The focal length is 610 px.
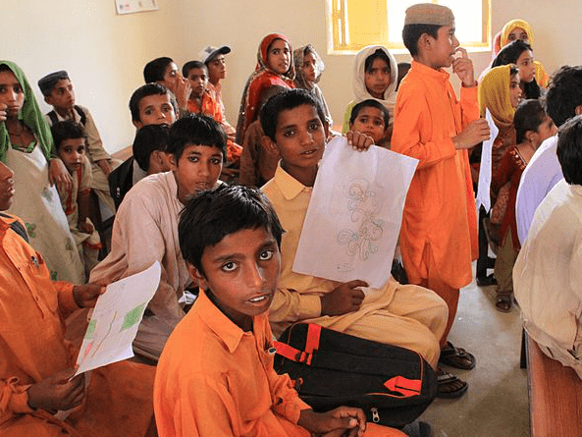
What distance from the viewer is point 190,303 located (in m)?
2.33

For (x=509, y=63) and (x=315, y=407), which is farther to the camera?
(x=509, y=63)

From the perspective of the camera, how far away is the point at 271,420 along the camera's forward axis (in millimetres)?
1510

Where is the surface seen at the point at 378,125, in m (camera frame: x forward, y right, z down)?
(3.18, 0.46, -0.49)

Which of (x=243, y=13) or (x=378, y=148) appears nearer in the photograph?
(x=378, y=148)

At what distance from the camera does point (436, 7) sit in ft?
7.62

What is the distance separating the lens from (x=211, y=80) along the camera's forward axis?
561 centimetres

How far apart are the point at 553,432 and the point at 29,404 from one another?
1367 millimetres

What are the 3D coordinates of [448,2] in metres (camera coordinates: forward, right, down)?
(6.17, 1.61, -2.22)

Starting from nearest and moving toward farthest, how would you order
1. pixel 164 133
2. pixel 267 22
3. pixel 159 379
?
pixel 159 379 < pixel 164 133 < pixel 267 22

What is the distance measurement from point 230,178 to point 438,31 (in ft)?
7.06

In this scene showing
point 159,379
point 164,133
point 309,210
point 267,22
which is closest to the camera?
point 159,379

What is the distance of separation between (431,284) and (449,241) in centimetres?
22

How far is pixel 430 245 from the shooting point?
97.0 inches

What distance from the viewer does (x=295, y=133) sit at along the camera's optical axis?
2144 mm

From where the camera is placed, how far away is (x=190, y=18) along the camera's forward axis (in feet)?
22.2

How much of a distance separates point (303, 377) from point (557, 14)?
17.5 feet

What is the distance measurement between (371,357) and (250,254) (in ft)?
2.12

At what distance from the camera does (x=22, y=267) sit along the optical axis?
1.73 meters

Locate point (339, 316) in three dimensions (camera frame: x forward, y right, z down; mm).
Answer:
(2036, 162, 330)

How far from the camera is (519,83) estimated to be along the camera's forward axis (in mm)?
4018

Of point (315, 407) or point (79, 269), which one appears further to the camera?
point (79, 269)

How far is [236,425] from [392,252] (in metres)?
1.05
